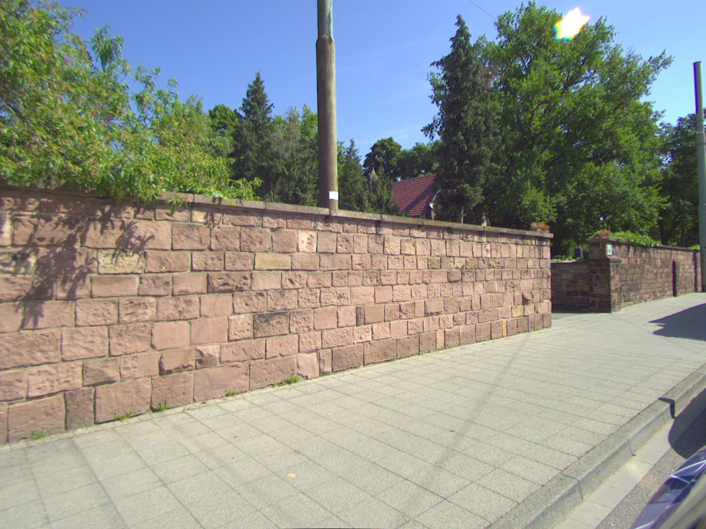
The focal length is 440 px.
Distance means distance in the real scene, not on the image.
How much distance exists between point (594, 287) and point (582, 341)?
6320 millimetres

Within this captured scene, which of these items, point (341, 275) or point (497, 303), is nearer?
point (341, 275)

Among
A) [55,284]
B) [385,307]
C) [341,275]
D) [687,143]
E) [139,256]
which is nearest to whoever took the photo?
[55,284]

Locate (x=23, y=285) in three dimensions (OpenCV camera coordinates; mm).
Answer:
(-2518, 153, 3226)

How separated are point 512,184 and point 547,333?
2035 cm

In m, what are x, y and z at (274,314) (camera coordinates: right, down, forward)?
(-0.86, 0.53, 4.77)

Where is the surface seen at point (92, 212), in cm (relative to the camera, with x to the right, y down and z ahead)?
(-219, -42, 356)

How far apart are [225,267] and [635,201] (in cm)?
2960

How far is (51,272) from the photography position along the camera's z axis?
335 cm

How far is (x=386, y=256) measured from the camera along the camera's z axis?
19.8 feet

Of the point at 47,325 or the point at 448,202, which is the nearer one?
the point at 47,325

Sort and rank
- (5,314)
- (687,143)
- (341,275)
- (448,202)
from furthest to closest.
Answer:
1. (687,143)
2. (448,202)
3. (341,275)
4. (5,314)

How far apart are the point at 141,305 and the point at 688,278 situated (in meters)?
22.5

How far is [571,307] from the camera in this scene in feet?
44.7

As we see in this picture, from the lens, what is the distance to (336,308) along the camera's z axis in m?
5.38

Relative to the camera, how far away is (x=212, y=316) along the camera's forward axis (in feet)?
14.0

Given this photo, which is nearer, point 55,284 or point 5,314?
point 5,314

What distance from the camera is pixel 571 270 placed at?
14.0 m

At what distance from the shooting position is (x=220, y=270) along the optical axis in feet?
14.3

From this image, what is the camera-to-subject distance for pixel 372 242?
588 cm

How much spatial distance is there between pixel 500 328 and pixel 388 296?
10.1ft

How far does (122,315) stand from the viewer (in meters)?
3.71

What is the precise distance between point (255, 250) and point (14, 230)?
2.09 meters
